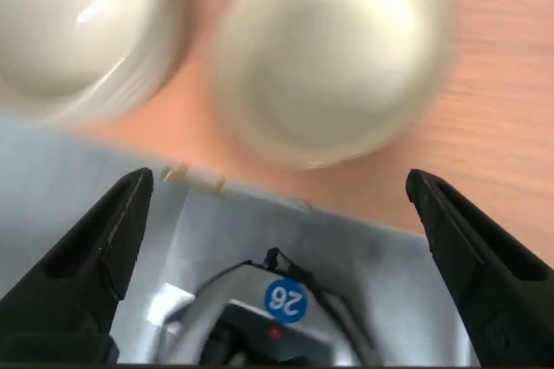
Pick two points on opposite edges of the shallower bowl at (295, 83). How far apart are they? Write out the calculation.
Actual span ≈ 13.3 cm
Opposite edges: (211, 83), (441, 83)
Span in pixels = 441 - 211 = 230 px
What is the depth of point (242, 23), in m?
0.219
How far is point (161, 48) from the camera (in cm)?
20.1
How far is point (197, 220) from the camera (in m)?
1.081
